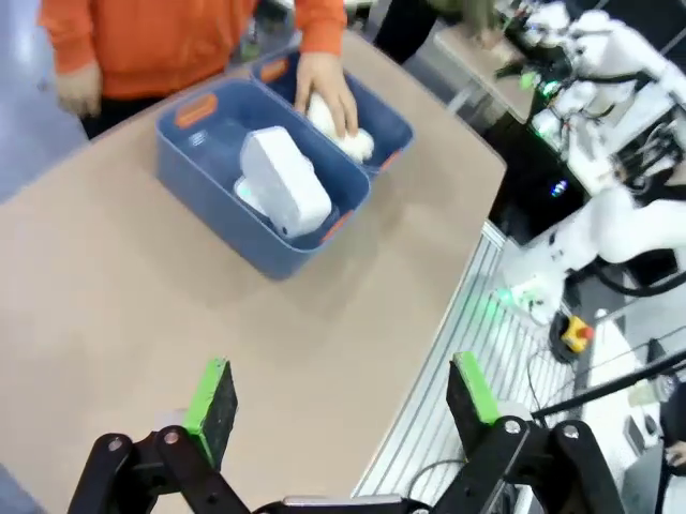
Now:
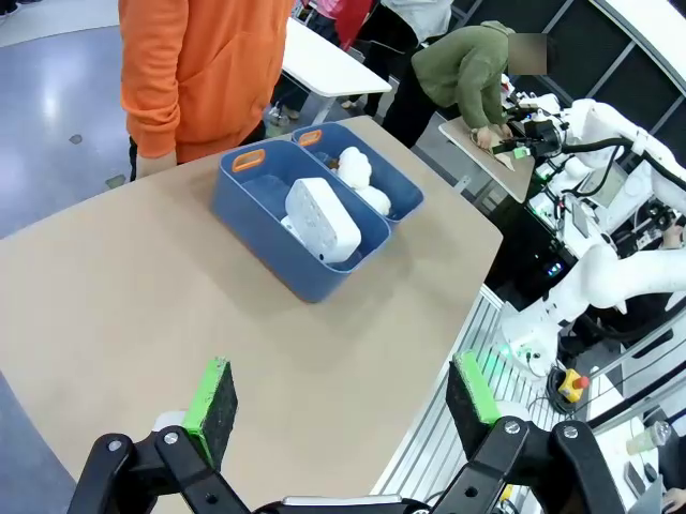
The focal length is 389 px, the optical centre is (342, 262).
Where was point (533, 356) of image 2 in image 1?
[535, 303]
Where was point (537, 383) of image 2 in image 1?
[539, 333]
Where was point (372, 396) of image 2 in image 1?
[352, 386]
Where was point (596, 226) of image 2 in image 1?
[602, 148]
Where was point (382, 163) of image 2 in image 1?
[361, 94]
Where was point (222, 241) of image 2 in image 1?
[171, 215]
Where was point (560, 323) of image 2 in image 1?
[565, 271]
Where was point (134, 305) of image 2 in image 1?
[76, 314]
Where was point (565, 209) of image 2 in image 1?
[570, 130]
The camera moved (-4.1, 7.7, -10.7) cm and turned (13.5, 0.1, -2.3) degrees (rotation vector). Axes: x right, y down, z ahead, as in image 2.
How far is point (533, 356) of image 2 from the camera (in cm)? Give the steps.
In image 1: (535, 303)
Lens distortion: too large to triangulate
Depth ≈ 100.2 cm
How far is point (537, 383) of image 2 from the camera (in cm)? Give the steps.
In image 1: (539, 333)
Lens distortion: too large to triangulate
Depth ≈ 100.7 cm
